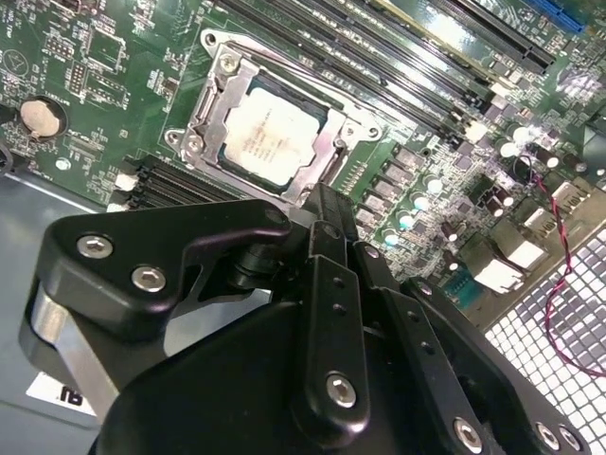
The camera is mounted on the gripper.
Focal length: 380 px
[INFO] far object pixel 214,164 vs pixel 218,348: pixel 214,164
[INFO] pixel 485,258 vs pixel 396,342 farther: pixel 485,258
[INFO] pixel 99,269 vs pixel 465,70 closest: pixel 99,269
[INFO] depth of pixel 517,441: 8.1 cm
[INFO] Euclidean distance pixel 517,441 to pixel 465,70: 16.4 cm
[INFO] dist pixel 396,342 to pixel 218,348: 4.2 cm
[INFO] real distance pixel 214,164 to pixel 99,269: 14.8 cm
